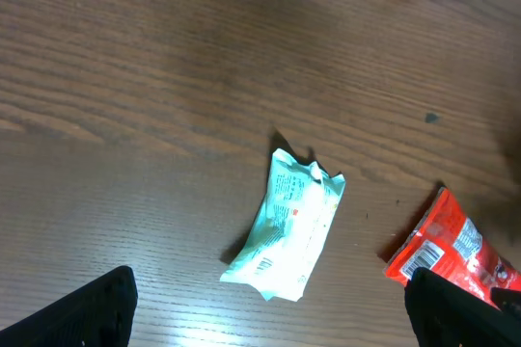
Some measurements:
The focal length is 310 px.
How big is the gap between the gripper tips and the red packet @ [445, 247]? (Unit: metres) 0.281
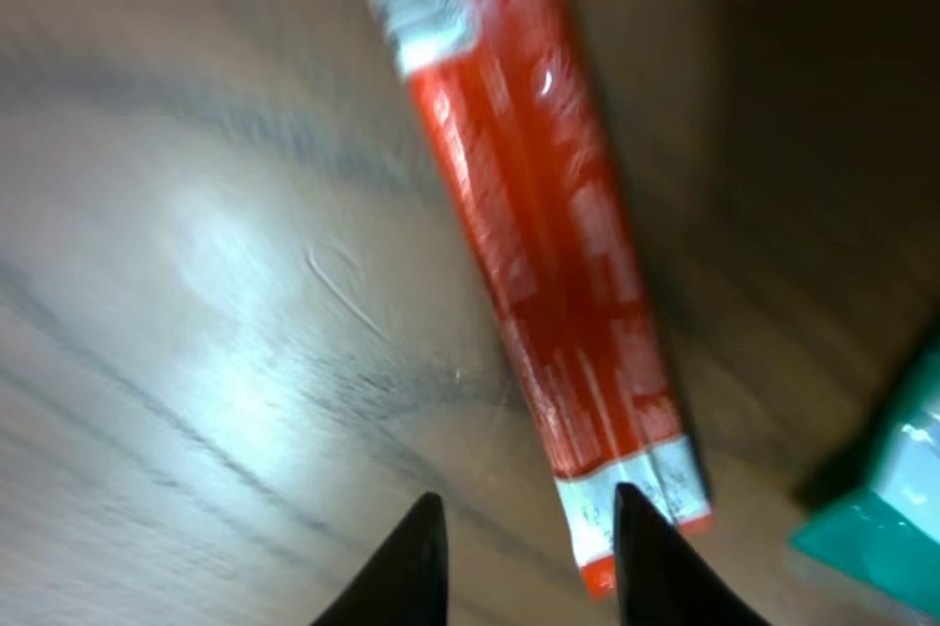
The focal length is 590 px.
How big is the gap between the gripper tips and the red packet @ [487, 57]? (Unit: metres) 0.082
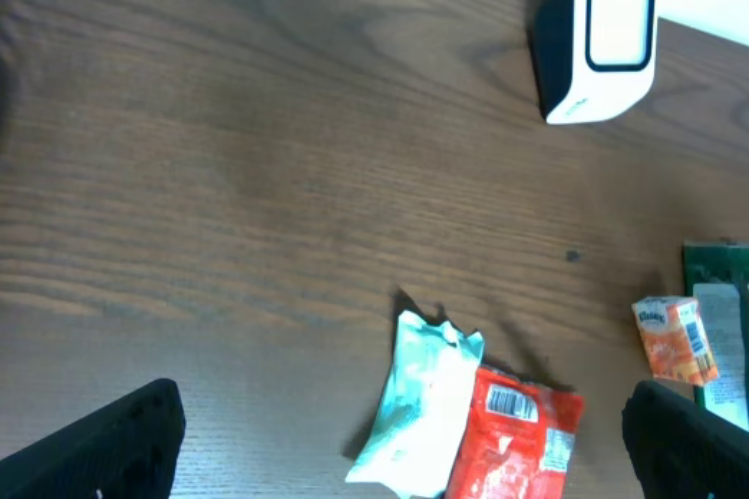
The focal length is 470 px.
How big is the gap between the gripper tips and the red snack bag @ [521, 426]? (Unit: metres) 0.303
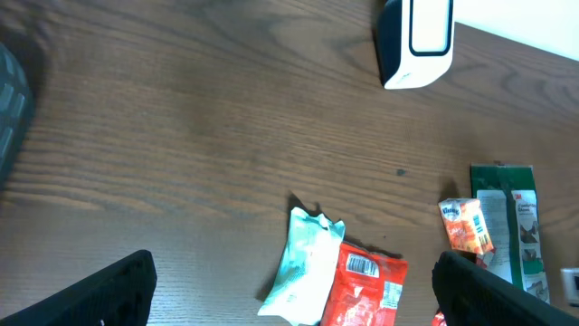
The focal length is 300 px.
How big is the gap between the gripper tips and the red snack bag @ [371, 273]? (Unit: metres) 0.306
